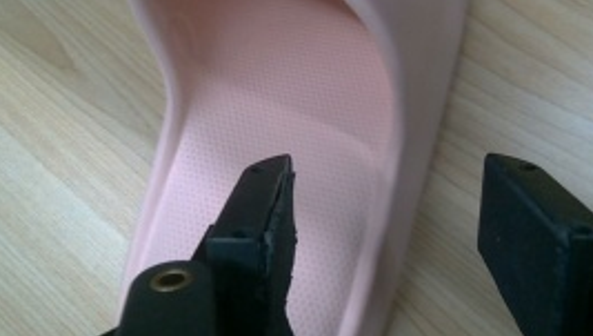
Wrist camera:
<question>Would you say the point at (525, 56) sits under 11 centimeters away from the camera? (Y/N)</question>
<answer>N</answer>
<question>is the point at (540, 107) further away than 7 centimeters from cam
(Y/N)</question>
<answer>Y</answer>
<question>Give the depth of the point at (336, 325) relative to the camera. [cm] Digits only.</question>
<answer>14.7</answer>
<question>Any idea how far the point at (38, 161) is from the point at (540, 107)? [cm] Digits only.</question>
<answer>20.5</answer>
